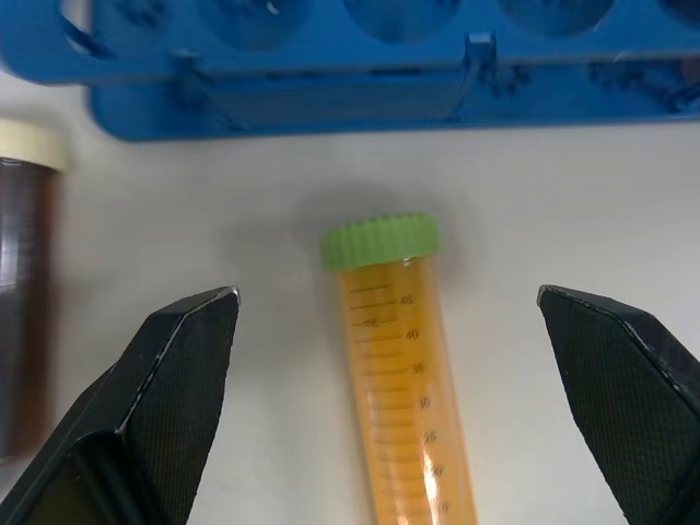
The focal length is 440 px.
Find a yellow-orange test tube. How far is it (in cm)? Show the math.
Pixel: (395, 377)
Edge pixels: (352, 380), (449, 367)
Size in the image = √((449 - 352)² + (380 - 367)²) = 98 px
Real size ≈ 2.8 cm
Depth = focal length × real size / size in the image = 440 × 2.8 / 98 = 12.6 cm
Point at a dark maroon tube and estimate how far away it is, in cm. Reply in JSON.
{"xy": [23, 284], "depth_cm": 12.8}
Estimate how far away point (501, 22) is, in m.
0.102
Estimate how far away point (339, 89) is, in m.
0.116
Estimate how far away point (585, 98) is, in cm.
14.1
